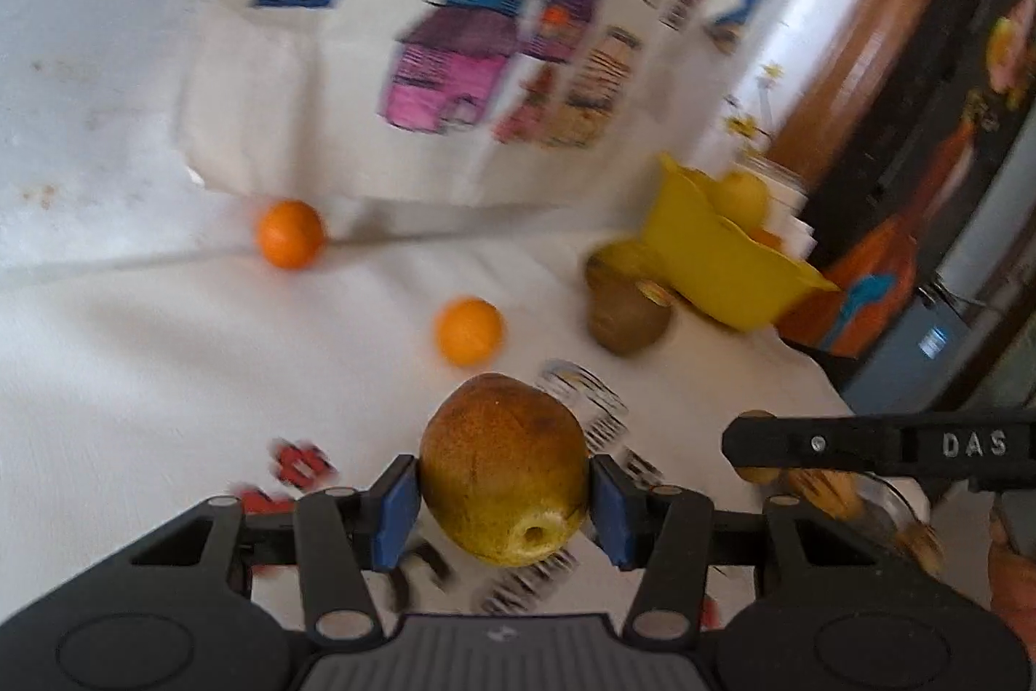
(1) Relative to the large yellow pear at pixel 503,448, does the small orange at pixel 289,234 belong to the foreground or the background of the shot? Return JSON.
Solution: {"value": "the background"}
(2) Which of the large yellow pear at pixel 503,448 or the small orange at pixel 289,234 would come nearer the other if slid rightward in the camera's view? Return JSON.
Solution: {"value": "the small orange"}
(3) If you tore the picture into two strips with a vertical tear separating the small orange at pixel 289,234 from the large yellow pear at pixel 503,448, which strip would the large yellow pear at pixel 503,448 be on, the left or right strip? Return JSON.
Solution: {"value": "right"}
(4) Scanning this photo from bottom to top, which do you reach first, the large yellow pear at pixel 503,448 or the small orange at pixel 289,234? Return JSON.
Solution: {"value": "the large yellow pear"}
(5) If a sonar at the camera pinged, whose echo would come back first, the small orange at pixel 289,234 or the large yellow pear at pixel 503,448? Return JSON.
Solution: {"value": "the large yellow pear"}
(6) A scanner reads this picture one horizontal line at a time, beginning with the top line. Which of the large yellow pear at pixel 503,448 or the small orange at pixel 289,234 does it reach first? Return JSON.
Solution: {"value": "the small orange"}
